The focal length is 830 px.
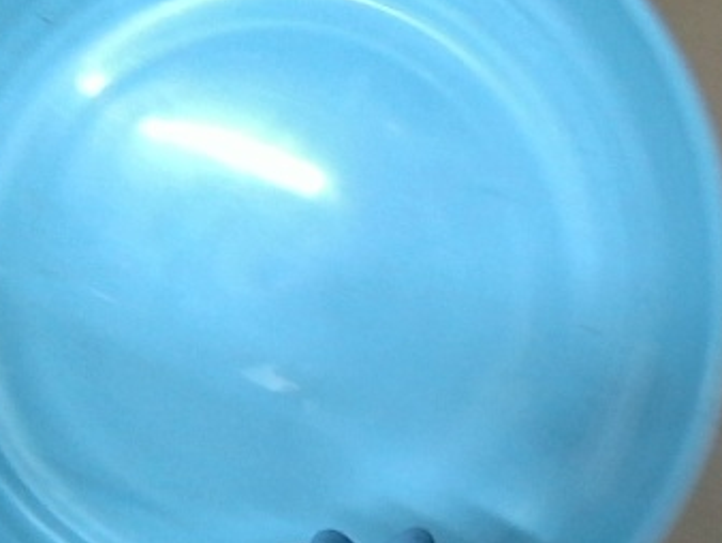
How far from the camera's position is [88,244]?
0.197 metres

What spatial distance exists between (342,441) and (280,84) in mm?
83

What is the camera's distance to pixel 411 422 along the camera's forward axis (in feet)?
0.636

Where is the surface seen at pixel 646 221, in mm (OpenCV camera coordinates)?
(62, -11, 175)

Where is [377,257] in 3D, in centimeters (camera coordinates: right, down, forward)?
(0.4, -0.3, 19.2)

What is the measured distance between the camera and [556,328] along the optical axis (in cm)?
18.8

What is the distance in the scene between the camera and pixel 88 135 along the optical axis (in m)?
0.194

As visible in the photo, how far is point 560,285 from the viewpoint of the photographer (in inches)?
7.39

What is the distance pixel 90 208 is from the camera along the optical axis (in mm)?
196

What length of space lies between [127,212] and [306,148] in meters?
0.044

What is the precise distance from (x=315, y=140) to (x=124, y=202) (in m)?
0.046

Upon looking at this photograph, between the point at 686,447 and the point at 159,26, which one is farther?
the point at 159,26

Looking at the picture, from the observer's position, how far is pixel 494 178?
0.188 metres

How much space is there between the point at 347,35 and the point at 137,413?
3.94 inches

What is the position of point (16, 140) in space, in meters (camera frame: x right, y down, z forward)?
(-0.077, -0.029, 0.193)

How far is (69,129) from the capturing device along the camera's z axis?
19.4cm

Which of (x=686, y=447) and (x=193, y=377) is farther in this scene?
(x=193, y=377)

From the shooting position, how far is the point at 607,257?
7.18 inches

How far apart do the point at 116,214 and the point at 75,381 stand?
41mm

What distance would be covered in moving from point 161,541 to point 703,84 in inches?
6.57

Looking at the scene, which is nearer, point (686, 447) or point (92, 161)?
point (686, 447)
